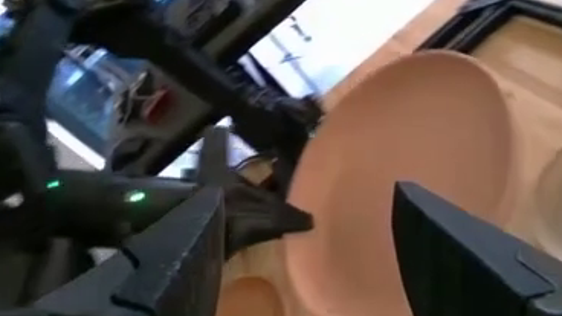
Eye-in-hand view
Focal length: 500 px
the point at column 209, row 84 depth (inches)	23.6
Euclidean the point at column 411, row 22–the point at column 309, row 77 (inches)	71.8
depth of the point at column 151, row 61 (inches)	21.5
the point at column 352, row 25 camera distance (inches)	108.1
